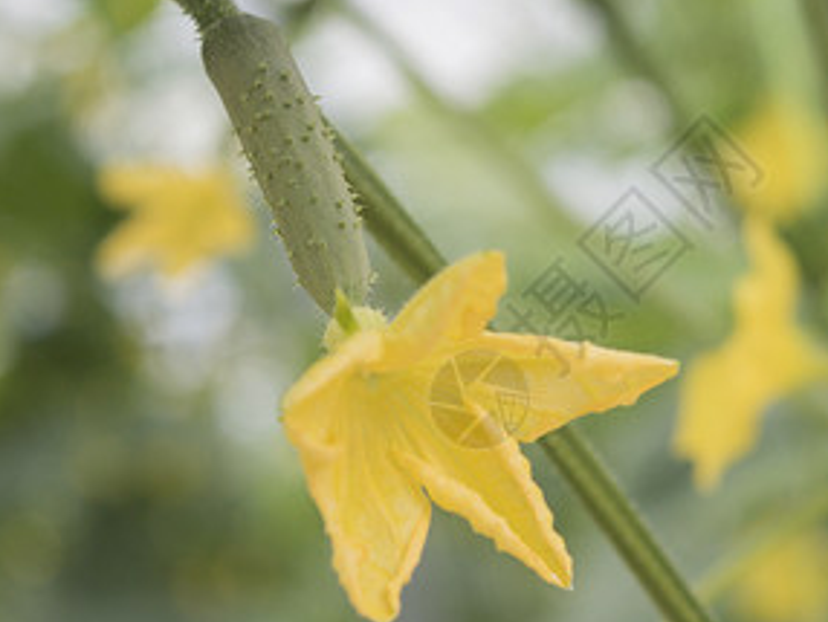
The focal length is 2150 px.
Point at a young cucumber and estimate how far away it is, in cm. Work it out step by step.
Location: (290, 154)
Edges: (233, 18), (357, 302)
Size in the image = sqrt((357 - 233)**2 + (302 - 18)**2) = 310 px
Actual size ~ 3.6 cm
Depth = focal length * actual size / size in the image = 2150 * 3.6 / 310 = 25.0 cm
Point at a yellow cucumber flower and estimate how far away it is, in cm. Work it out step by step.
Location: (444, 429)
Edges: (325, 522), (571, 342)
Size in the image = sqrt((571 - 325)**2 + (522 - 342)**2) = 305 px
Actual size ~ 3.6 cm
Depth = focal length * actual size / size in the image = 2150 * 3.6 / 305 = 25.4 cm
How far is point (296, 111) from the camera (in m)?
0.253
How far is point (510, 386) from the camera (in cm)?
25.6
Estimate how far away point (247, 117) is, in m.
0.254
